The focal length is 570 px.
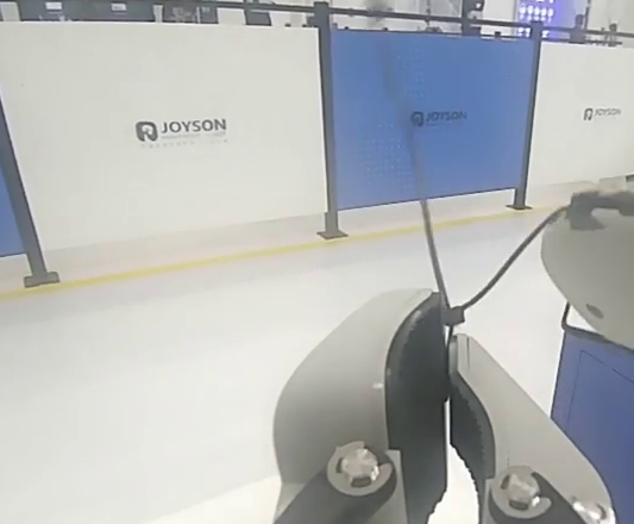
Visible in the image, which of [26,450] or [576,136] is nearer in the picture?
[26,450]

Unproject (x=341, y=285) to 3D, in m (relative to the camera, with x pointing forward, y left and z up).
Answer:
(2.779, -0.119, -0.109)

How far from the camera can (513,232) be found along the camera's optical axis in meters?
3.368

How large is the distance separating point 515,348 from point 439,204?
1746 mm

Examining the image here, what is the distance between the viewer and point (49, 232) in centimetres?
289.5

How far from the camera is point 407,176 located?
3.461m

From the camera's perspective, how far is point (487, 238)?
3.292 meters

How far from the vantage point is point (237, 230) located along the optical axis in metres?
3.392

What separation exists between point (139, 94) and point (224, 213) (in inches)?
25.67

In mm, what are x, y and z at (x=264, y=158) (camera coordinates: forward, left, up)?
(3128, 252, 515)

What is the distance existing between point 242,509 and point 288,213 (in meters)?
2.776

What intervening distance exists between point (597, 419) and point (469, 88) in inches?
124.85

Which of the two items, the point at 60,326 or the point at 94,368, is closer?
the point at 94,368

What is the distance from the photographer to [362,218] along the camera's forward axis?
3.591 metres

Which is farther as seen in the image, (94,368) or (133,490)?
(94,368)

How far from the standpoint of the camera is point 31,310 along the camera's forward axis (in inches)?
105.61

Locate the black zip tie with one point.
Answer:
(424,183)

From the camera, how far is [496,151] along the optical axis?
11.914ft
